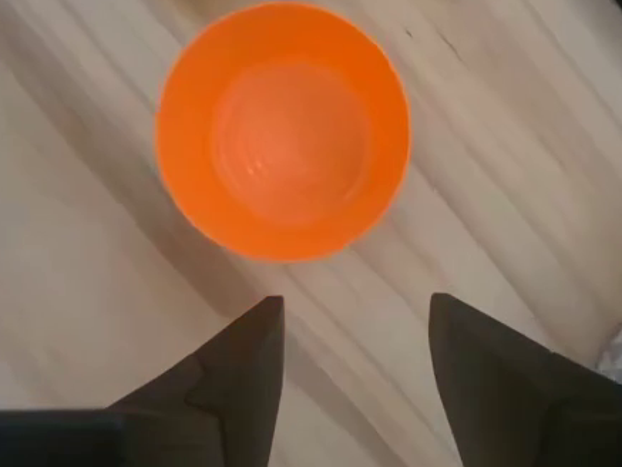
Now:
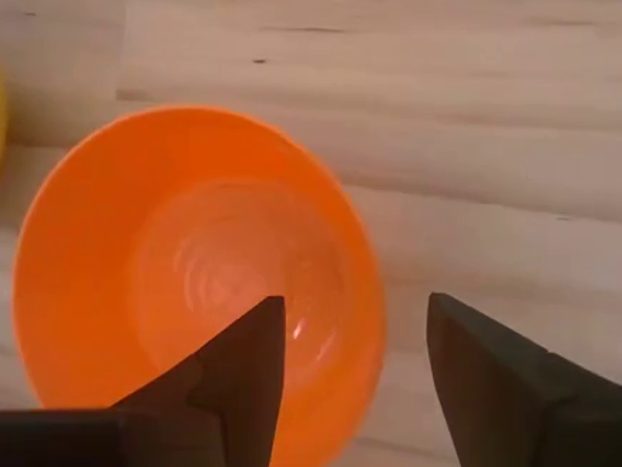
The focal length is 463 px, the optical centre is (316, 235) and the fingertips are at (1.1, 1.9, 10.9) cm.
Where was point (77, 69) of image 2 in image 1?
out of view
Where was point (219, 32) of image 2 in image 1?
out of view
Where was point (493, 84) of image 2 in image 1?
[502, 154]
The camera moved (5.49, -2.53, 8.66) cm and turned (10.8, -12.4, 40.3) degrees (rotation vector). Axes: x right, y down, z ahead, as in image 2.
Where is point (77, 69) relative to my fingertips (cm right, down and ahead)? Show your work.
Match in image 1: out of view, so can't triangulate
Depth ≈ 19.2 cm
Right of the camera = (x - centre x) * depth / focal length = (77 - 316) * 19.2 / 463 = -9.9 cm
Down from the camera = (y - centre y) * depth / focal length = (69 - 235) * 19.2 / 463 = -6.9 cm
Offset = (right, down, depth) - fingertips = (-9.9, -6.9, 19.2) - (1.1, 1.9, 10.9) = (-11.0, -8.8, 8.3) cm
Would closing now pinch that exact spot? no
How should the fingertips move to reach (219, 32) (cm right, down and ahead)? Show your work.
Match in image 1: out of view, so can't triangulate
Depth ≈ 17.7 cm
Right of the camera = (x - centre x) * depth / focal length = (219 - 316) * 17.7 / 463 = -3.7 cm
Down from the camera = (y - centre y) * depth / focal length = (32 - 235) * 17.7 / 463 = -7.8 cm
Offset = (right, down, depth) - fingertips = (-3.7, -7.8, 17.7) - (1.1, 1.9, 10.9) = (-4.8, -9.7, 6.8) cm
Would closing now pinch that exact spot? no
